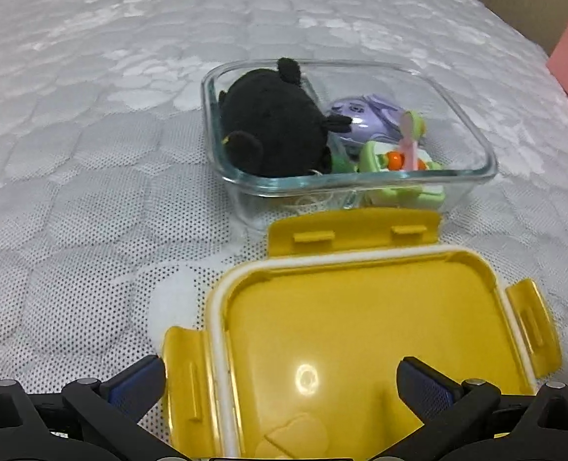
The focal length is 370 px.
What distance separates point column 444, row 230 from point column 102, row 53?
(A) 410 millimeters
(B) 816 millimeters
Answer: A
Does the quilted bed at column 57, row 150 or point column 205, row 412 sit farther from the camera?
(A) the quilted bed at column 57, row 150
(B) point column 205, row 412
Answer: A
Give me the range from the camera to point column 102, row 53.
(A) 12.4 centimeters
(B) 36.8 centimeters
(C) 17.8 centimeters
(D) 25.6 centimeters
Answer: B
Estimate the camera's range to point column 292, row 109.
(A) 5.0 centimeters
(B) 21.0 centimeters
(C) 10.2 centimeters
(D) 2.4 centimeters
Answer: B
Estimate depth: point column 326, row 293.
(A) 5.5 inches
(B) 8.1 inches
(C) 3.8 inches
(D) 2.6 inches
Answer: B
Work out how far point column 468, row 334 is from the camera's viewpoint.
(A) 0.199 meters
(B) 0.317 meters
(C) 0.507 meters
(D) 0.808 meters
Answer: A
